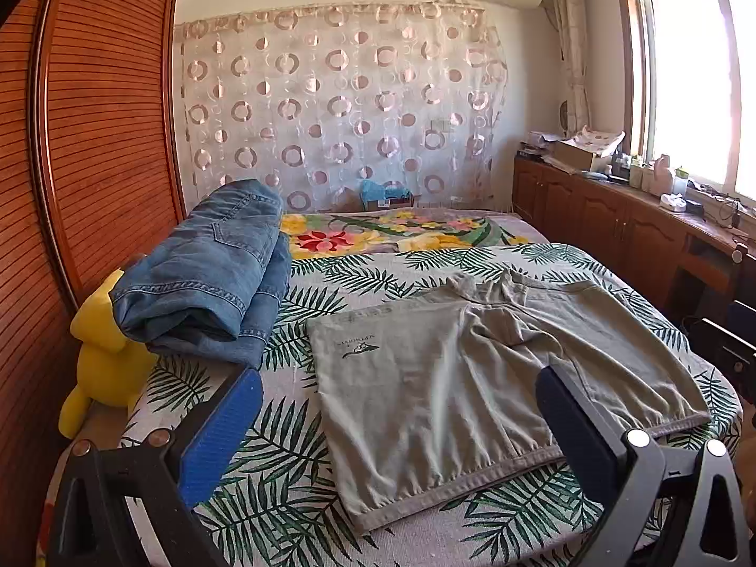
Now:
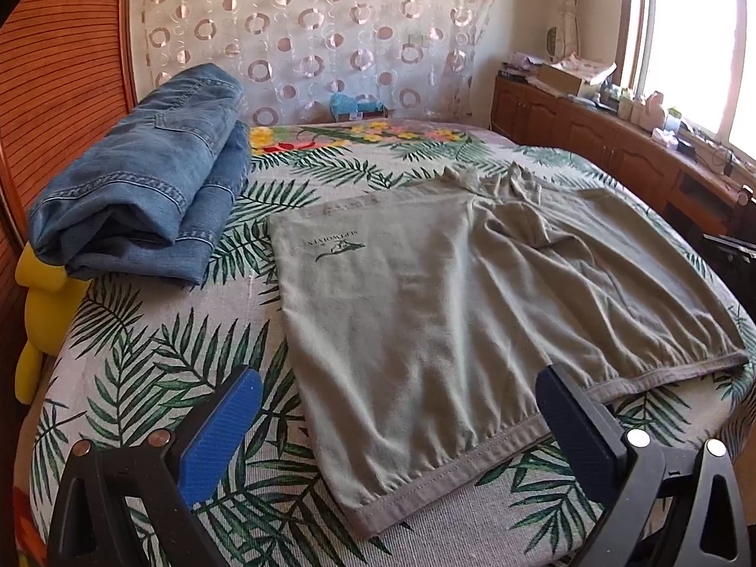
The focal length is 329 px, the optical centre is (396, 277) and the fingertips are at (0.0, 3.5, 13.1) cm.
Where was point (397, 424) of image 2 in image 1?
[389, 468]
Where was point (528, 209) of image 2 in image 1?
[508, 314]
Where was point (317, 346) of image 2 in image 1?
[342, 418]
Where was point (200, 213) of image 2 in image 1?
[255, 316]
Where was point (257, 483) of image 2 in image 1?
[295, 500]
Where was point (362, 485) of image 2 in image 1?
[363, 502]
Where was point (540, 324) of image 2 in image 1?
[503, 406]
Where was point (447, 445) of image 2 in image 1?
[421, 483]
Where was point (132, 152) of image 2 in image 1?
[201, 264]
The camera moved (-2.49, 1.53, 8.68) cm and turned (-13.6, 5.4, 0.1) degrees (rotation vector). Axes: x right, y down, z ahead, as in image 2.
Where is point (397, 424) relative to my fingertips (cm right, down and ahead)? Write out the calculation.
Same point in image 1: (389, 468)
Lens distortion: too large to triangulate
Estimated depth: about 13.8 cm
Right of the camera: about 0.0 cm
Down from the camera: about 6.7 cm
From the fingertips = (right, down, depth) - fingertips = (0.0, 6.7, 13.8) - (0.0, 3.5, 13.1) = (0.0, 3.2, 0.7) cm
Between the fingers? no
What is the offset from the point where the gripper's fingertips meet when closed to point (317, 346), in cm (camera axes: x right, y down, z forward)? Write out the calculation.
Same point in image 1: (342, 418)
Lens distortion: too large to triangulate
Estimated depth: about 16.8 cm
Right of the camera: about -4.2 cm
Down from the camera: about 3.6 cm
From the fingertips = (right, down, depth) - fingertips = (-4.2, 3.6, 16.8) - (0.0, 3.5, 13.1) = (-4.2, 0.1, 3.7) cm
Between the fingers? no
